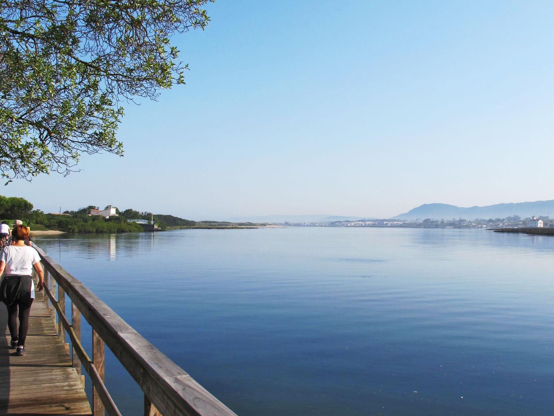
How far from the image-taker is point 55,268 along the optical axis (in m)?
8.36

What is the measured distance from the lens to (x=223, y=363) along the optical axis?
10.7m

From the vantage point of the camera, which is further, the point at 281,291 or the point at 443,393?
the point at 281,291

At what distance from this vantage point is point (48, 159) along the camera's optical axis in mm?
9609

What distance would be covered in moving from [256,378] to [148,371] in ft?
23.9

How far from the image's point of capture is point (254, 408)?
818cm

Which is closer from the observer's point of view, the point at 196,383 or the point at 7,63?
the point at 196,383

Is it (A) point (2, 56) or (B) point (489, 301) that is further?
(B) point (489, 301)

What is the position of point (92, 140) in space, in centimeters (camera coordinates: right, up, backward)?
(-356, 129, -991)

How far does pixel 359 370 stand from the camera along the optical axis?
1000 centimetres

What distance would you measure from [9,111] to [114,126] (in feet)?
6.20

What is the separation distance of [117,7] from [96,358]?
617 cm

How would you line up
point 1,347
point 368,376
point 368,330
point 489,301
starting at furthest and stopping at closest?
point 489,301 > point 368,330 > point 368,376 > point 1,347

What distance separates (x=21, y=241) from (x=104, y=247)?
177 ft

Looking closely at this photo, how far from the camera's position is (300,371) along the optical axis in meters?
10.1

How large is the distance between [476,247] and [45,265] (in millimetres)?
64405

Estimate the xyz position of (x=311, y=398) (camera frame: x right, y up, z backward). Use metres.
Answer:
(0.58, -3.25, -8.51)

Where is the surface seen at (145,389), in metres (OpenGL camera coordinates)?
(-0.76, -1.05, -2.90)

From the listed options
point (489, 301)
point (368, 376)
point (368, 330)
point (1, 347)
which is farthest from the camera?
point (489, 301)

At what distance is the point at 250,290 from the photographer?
2222 cm

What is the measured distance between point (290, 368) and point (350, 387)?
161 centimetres

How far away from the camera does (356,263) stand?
3774 cm

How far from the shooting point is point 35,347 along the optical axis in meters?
7.82
